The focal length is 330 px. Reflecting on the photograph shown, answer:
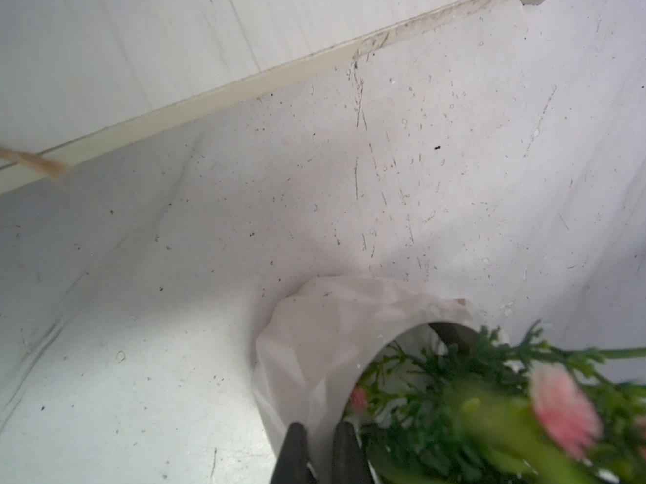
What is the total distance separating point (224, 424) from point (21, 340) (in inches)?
3.77

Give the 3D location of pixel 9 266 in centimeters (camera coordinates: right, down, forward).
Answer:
(-13.4, 1.0, 14.1)

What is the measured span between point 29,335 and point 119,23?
12.7cm

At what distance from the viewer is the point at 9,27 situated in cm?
9.0

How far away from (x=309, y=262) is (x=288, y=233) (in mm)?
19

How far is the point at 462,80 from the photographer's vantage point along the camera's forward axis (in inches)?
8.21

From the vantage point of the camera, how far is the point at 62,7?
0.306 feet

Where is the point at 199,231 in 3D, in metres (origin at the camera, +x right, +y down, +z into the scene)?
(-0.061, -0.004, 0.163)

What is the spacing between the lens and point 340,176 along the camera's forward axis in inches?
7.25

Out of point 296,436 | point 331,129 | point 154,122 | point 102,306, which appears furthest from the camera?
point 331,129

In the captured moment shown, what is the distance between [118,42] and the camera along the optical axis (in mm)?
97

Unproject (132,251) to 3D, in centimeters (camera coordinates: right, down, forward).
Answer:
(-8.9, 0.5, 15.4)

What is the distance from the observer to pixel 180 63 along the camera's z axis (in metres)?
0.10

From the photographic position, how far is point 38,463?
0.464 ft

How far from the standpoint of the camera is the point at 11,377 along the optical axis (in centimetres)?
14.0

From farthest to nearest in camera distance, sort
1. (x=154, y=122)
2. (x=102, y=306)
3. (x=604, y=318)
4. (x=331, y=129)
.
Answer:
(x=604, y=318) → (x=331, y=129) → (x=102, y=306) → (x=154, y=122)

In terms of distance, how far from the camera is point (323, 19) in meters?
0.12

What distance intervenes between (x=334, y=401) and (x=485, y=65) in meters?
0.22

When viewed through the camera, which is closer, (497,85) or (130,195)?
(130,195)

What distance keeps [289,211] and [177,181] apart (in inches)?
2.20

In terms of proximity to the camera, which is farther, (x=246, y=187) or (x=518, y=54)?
(x=518, y=54)

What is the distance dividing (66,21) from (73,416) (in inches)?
5.78

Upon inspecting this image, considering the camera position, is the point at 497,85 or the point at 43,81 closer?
the point at 43,81
